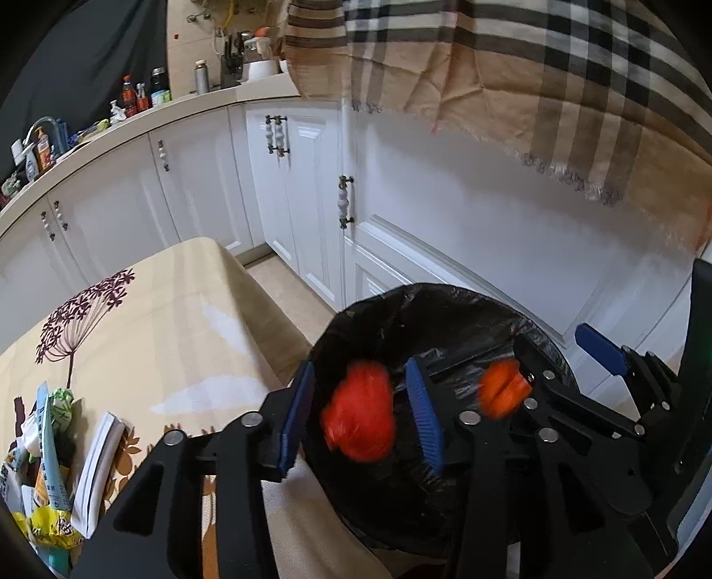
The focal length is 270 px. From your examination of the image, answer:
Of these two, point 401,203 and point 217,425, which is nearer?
point 217,425

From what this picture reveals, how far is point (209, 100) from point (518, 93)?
0.910 metres

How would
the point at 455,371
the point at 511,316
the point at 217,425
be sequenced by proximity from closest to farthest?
the point at 217,425, the point at 511,316, the point at 455,371

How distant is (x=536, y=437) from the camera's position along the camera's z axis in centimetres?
6.3

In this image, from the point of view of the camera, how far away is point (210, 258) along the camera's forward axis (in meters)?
0.218

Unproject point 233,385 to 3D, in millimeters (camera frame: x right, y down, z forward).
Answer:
(-71, 49, 135)

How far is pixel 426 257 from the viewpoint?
0.453 m

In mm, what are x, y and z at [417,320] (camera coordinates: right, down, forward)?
(67, 26, 313)

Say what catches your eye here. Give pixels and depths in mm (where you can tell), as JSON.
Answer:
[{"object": "counter", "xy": [173, 106], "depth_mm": 545}, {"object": "white booklet", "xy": [97, 463]}, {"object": "beige floral cloth", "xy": [177, 321], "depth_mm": 166}, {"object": "plaid cloth", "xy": [534, 89]}, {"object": "black bag", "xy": [445, 312], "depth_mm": 308}]

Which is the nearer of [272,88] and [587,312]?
[587,312]

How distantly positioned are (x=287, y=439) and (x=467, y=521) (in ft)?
0.181

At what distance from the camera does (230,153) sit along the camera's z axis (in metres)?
0.807

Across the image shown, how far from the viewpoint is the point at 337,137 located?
1.529ft

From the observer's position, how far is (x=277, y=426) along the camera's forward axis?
0.251ft

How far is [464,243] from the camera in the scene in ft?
1.219

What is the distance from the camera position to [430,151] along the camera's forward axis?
336mm

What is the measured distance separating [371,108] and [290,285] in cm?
83.6

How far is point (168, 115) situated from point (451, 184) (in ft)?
2.862
